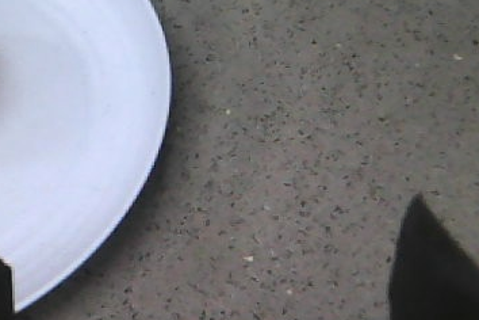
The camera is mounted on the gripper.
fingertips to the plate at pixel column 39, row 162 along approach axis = 16.6 centimeters
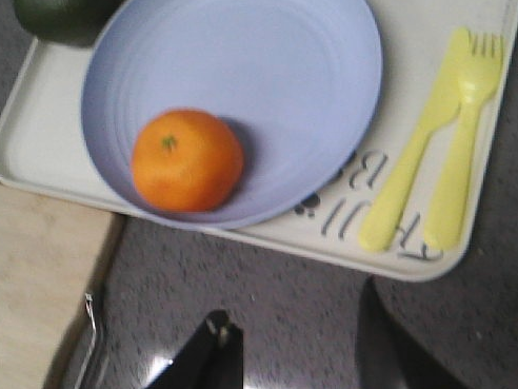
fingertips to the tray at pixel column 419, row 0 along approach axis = 30.4 centimeters
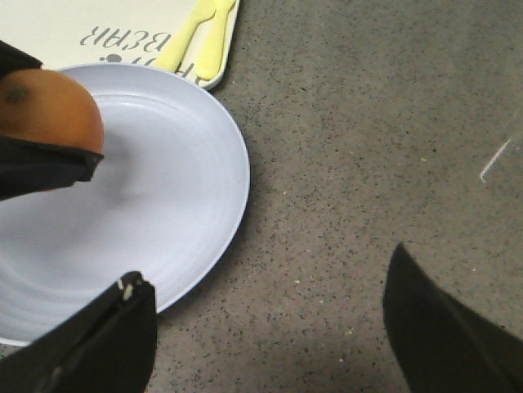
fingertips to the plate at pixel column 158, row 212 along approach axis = 17.2 centimeters
